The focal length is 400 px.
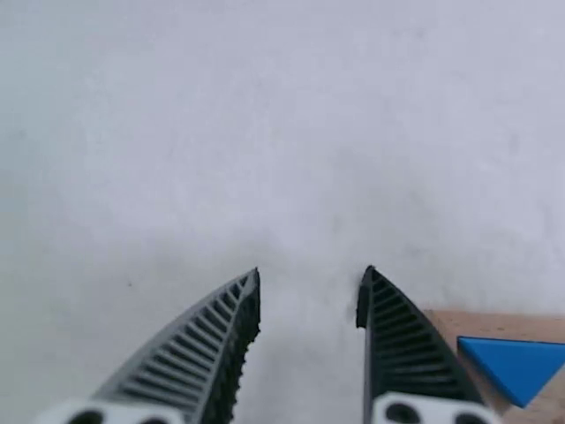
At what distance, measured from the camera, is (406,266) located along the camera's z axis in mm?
169

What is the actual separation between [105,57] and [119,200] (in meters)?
0.070

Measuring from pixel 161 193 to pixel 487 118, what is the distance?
0.152 meters

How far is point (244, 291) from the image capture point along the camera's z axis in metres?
0.114

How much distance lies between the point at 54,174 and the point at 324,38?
0.139 metres

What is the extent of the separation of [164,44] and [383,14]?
0.107 meters

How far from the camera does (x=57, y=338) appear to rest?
0.162 metres

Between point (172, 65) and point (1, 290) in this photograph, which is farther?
point (172, 65)

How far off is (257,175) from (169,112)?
0.050 meters

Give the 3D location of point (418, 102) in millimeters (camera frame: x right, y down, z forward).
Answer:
(63, -52, 186)

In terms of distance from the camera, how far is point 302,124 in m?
0.183

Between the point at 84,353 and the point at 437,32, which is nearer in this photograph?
the point at 84,353

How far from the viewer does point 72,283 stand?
16.6cm

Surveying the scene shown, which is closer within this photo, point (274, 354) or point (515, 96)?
point (274, 354)

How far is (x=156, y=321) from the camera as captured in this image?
6.43 inches

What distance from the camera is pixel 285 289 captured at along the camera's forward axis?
6.56 inches

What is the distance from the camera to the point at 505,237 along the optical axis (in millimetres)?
173

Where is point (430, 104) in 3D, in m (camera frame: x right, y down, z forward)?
(0.069, -0.050, 0.186)

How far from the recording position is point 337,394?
15.8 cm

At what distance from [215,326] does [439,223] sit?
0.372 ft

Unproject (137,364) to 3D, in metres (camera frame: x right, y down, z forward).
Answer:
(-0.031, 0.032, 0.085)
